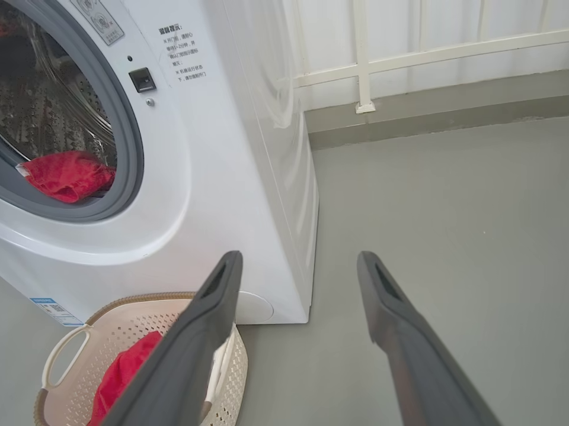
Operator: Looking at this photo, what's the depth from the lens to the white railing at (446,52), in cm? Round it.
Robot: Roughly 107 centimetres from the viewpoint.
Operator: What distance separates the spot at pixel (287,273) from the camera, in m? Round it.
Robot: Close to 0.45 metres.
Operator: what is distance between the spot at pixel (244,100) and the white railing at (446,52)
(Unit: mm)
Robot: Around 1079 millimetres.
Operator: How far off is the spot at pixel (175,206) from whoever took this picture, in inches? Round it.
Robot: Maybe 16 inches.
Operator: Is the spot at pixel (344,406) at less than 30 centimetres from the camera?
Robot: no
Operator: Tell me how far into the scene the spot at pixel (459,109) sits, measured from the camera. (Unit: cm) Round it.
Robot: Maybe 101 centimetres.
